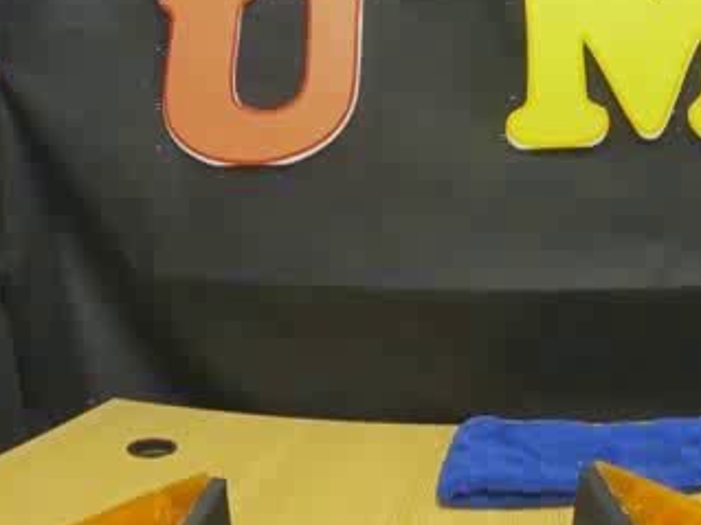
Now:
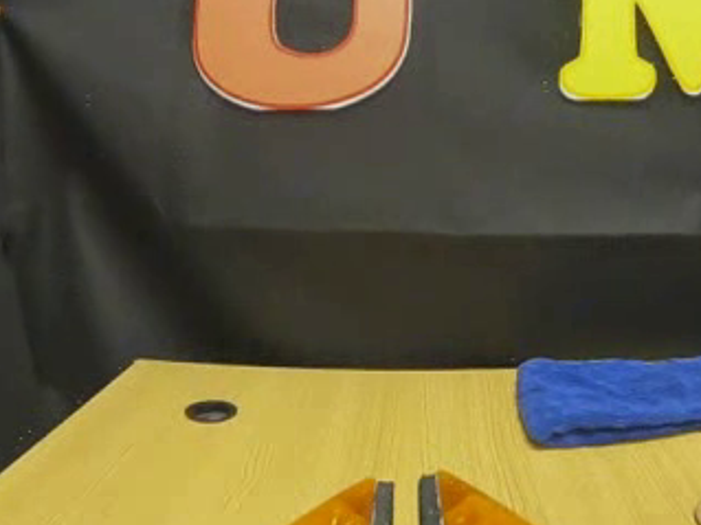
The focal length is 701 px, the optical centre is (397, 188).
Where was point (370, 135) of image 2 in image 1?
[323, 188]
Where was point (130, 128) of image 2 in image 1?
[108, 182]
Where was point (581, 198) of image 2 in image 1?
[530, 250]
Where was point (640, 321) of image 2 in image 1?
[598, 379]
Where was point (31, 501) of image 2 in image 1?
out of view
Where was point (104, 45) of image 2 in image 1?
[86, 104]
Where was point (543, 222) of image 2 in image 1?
[491, 275]
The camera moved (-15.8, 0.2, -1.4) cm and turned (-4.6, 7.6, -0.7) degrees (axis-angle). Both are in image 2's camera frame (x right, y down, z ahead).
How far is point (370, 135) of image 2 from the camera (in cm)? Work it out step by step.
Match in image 1: (323, 188)
Lens distortion: too large to triangulate
Depth ≈ 77.3 cm
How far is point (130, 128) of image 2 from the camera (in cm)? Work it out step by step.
Match in image 1: (108, 182)
Lens distortion: too large to triangulate
Depth ≈ 80.0 cm
